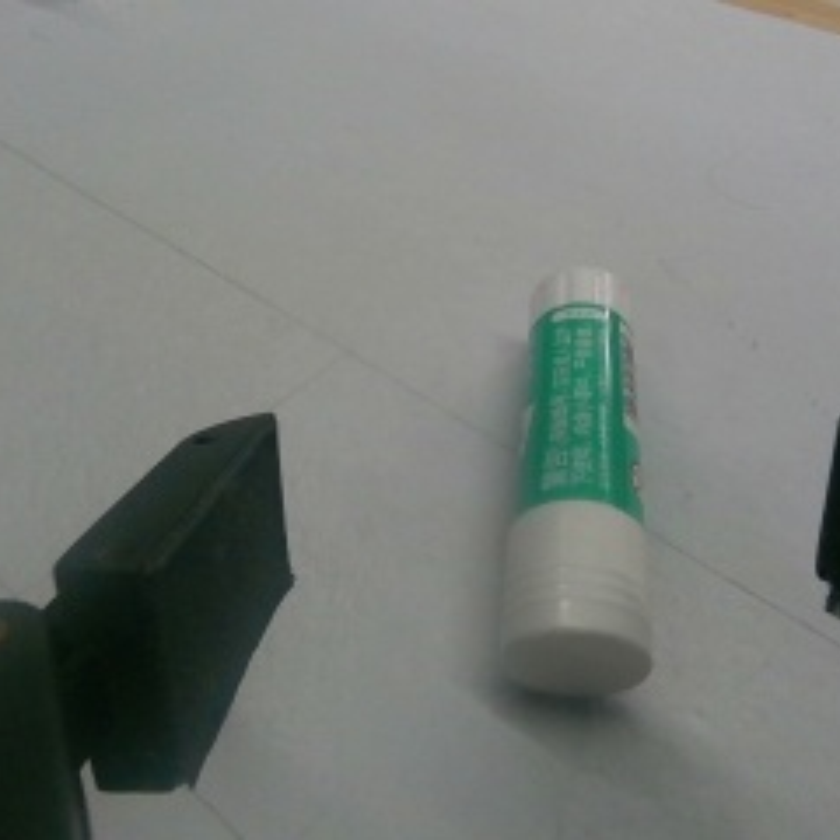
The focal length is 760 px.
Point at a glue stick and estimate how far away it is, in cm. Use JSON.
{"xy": [575, 621], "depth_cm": 12.4}
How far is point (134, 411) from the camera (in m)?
0.184
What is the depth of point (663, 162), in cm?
26.7
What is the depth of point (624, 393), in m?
0.158
